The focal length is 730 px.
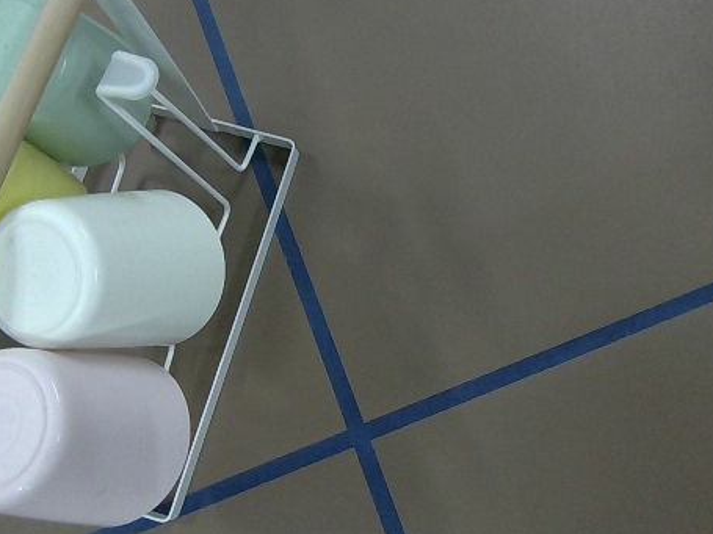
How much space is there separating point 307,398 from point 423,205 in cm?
13.2

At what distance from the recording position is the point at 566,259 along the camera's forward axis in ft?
1.379

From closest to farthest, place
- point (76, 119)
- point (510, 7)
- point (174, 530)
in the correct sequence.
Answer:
point (76, 119) < point (174, 530) < point (510, 7)

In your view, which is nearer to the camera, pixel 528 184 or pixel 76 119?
pixel 76 119

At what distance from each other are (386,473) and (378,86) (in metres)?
0.233

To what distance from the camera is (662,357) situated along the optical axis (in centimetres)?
40.3

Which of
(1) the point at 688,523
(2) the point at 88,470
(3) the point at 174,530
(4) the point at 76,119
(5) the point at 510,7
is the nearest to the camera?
(2) the point at 88,470

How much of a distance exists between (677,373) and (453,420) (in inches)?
4.92

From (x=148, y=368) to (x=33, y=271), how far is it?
0.230ft

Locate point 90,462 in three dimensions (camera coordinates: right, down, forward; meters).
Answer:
(-0.100, 0.073, 0.276)

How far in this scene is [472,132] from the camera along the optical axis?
1.455 ft

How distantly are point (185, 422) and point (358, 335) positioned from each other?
12.4 centimetres

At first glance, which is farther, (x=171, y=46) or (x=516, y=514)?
(x=171, y=46)

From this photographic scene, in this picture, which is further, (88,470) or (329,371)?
(329,371)

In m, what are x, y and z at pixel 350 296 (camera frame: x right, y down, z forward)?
(-0.004, 0.017, 0.428)

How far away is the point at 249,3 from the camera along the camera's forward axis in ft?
1.571

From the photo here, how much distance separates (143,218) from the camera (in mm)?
310

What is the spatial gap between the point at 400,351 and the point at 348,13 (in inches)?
8.74

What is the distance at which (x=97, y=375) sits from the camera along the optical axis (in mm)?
289

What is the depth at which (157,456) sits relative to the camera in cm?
30.9

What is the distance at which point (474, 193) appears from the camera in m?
0.435

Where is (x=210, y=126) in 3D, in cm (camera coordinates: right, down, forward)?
(-9.1, -8.8, 45.3)

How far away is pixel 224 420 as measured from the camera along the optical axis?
1.375 feet
